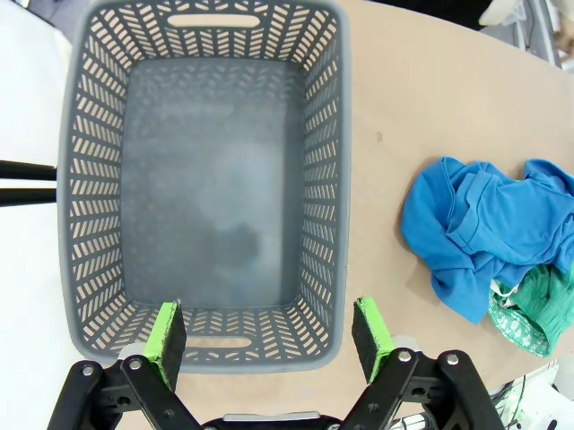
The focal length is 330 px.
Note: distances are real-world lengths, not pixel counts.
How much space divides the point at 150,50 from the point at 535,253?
1.699ft

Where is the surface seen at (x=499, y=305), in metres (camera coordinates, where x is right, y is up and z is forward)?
(0.304, -0.129, 0.384)

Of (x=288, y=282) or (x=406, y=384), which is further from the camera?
(x=288, y=282)

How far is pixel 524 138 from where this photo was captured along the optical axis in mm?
405

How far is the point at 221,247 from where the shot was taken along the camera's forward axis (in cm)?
34.7

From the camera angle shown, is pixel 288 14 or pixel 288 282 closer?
pixel 288 14

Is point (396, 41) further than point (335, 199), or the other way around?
point (396, 41)

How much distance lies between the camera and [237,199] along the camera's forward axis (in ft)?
1.133

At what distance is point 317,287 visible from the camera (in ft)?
0.955

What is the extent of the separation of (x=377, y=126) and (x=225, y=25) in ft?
0.678

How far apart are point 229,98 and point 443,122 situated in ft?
0.889

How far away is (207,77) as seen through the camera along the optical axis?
33.0 cm

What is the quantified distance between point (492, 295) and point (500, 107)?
276 mm

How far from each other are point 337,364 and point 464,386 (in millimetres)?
334

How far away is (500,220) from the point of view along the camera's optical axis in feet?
1.108

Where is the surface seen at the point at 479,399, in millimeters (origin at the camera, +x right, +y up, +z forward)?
(56, -54, 72)

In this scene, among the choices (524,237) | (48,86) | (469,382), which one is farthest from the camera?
(48,86)

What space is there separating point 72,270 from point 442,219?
0.375 meters

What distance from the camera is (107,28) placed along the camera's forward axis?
0.743 feet

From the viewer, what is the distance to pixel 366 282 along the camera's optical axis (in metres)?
0.380

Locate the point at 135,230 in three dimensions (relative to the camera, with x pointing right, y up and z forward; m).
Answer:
(-0.165, -0.016, 0.331)

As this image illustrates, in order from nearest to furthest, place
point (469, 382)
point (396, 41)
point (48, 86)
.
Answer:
point (469, 382) → point (396, 41) → point (48, 86)

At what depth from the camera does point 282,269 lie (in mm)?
358
